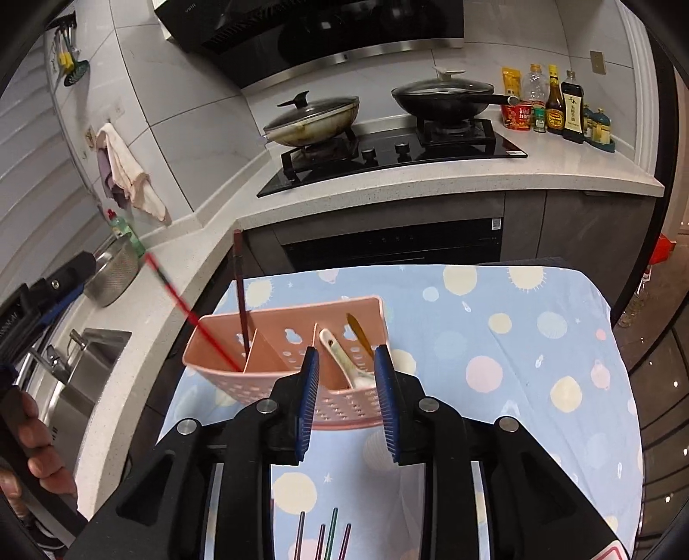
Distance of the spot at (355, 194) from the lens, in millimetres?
About 568 millimetres.
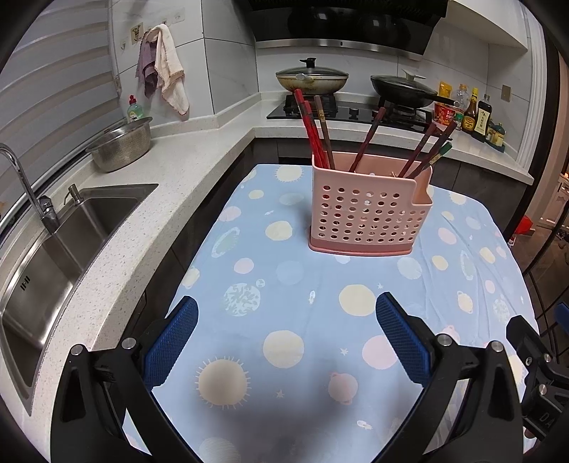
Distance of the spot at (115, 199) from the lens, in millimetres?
About 435 millimetres.
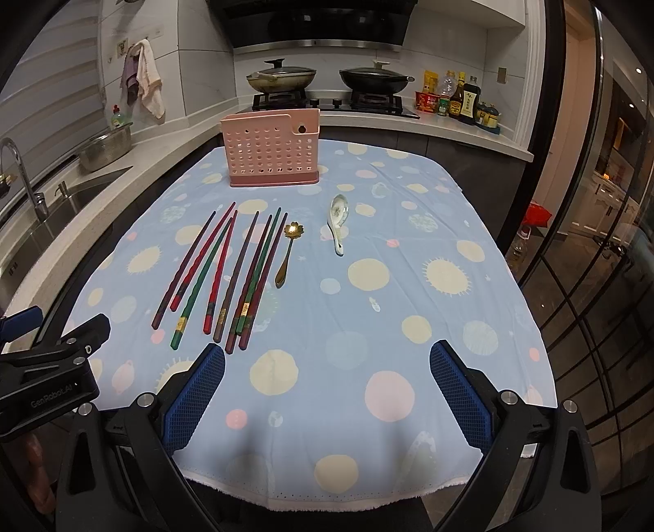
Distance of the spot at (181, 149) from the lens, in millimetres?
About 578 millimetres.
